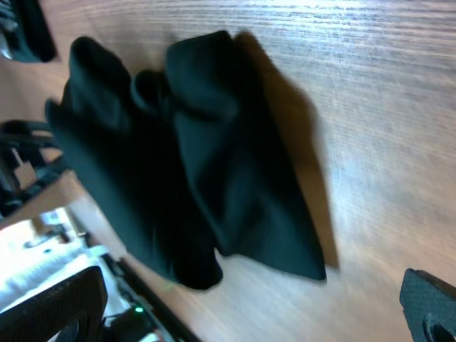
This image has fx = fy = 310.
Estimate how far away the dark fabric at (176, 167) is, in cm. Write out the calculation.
Actual size: about 11.5 cm
Edges: (95, 199), (275, 130)
Apparent size = sqrt((275 - 95)^2 + (199 - 130)^2) = 193 px
Depth = focal length * actual size / apparent size = 310 * 11.5 / 193 = 18.5 cm
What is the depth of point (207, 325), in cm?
42.8
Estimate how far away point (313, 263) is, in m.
0.188
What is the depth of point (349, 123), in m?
0.147
